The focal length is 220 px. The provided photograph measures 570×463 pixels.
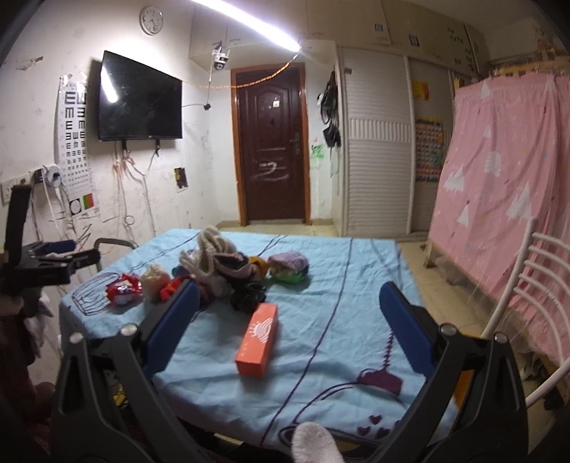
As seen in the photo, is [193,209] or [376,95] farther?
[193,209]

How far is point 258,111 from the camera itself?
2.426 meters

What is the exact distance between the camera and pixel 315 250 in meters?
0.422

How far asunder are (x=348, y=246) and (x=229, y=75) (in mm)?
2741

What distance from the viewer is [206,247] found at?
24.1 cm

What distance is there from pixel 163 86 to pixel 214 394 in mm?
1866

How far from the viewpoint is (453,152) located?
1.259 m

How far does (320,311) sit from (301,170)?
2.486m

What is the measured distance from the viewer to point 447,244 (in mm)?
1294

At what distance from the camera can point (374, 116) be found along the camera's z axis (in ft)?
5.805

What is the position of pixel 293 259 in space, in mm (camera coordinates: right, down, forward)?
(7, 52, 328)

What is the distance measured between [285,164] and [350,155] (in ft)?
3.088

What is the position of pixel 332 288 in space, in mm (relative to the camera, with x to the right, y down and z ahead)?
(63, 92, 305)

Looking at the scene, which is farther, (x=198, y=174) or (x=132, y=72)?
(x=198, y=174)

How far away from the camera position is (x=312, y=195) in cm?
269.2

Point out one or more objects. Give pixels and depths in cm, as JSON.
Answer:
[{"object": "table", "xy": [342, 285], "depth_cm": 31.0}]

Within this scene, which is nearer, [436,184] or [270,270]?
[270,270]

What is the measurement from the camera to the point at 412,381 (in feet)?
0.459
